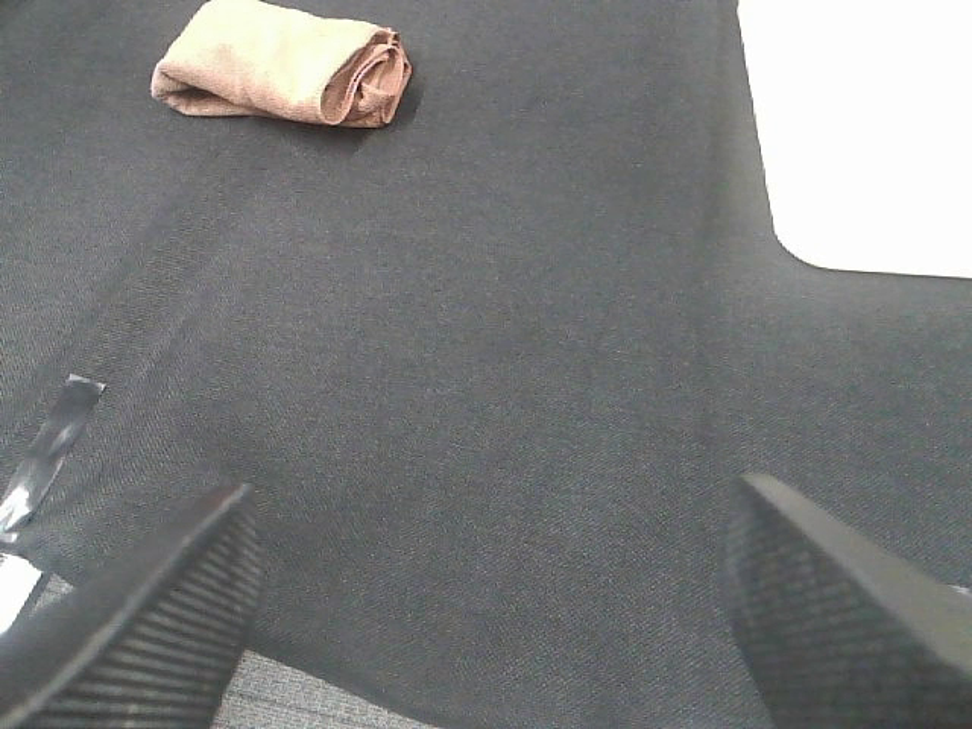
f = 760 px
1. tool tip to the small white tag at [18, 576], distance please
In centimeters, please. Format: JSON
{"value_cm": 33.3}
